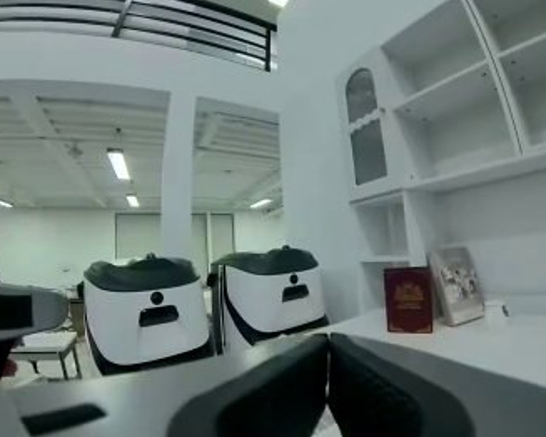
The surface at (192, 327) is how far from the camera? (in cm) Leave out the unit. 114
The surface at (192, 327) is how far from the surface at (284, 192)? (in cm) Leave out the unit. 146
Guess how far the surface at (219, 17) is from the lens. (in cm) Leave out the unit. 256
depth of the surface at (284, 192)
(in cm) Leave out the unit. 230
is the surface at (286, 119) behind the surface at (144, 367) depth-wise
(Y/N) Y.
